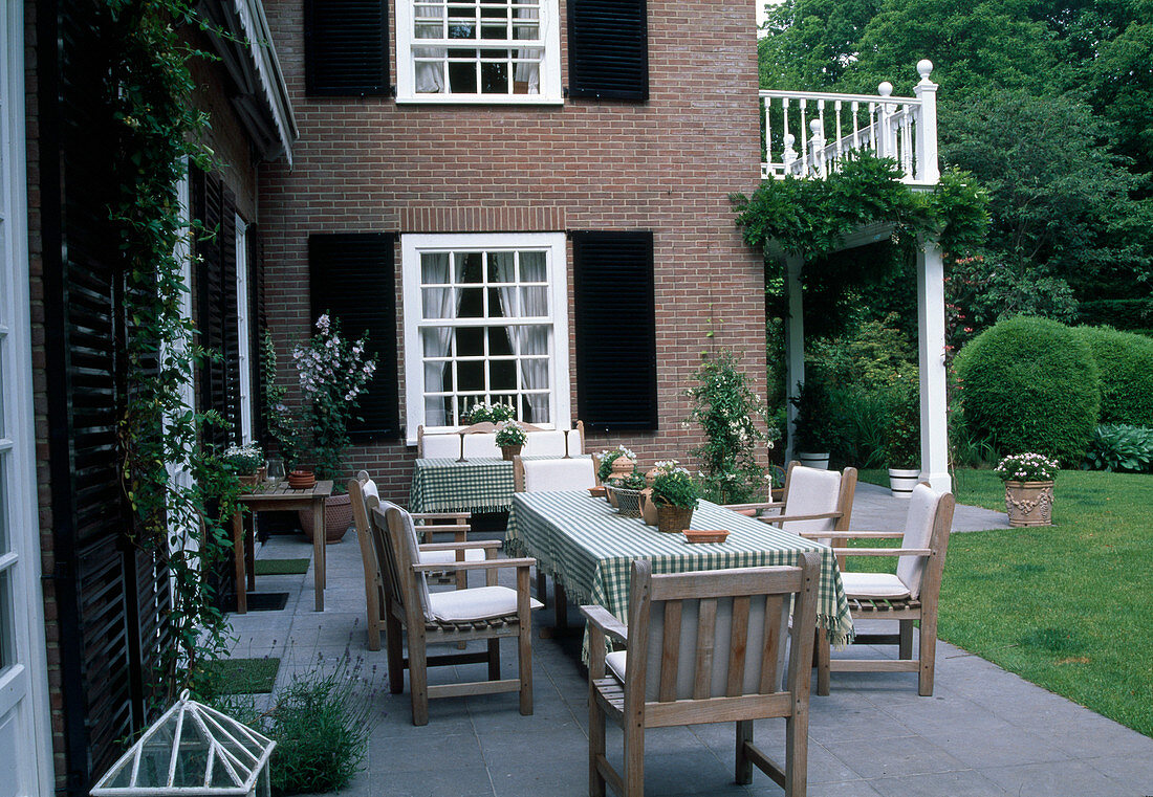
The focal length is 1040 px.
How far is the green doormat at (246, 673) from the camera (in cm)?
457.4
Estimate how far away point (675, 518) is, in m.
4.348
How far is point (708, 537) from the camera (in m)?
4.039
